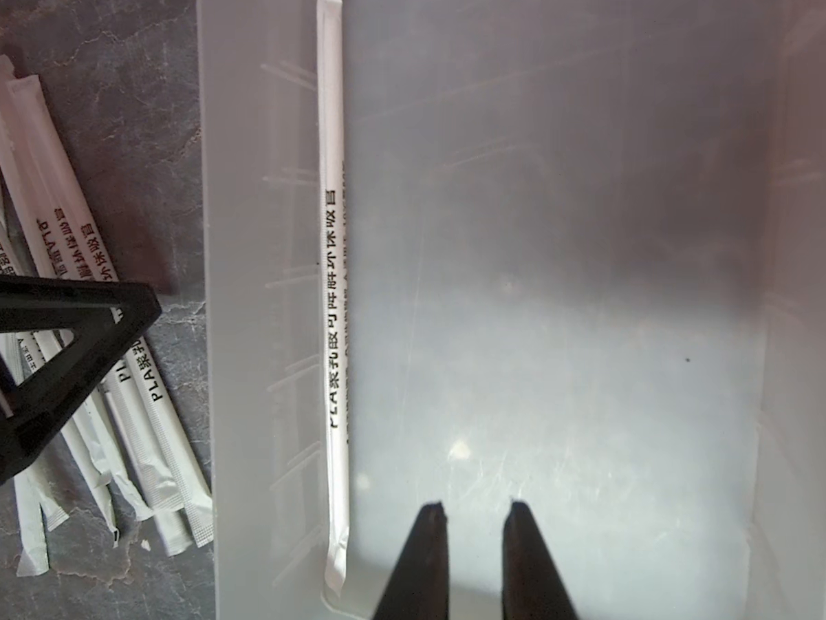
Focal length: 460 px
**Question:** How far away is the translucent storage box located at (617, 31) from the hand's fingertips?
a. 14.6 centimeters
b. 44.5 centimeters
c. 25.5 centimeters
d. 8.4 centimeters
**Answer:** a

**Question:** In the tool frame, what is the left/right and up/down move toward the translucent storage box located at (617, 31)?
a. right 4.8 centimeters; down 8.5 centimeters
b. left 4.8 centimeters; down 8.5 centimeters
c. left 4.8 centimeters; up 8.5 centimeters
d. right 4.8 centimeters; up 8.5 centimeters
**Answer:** d

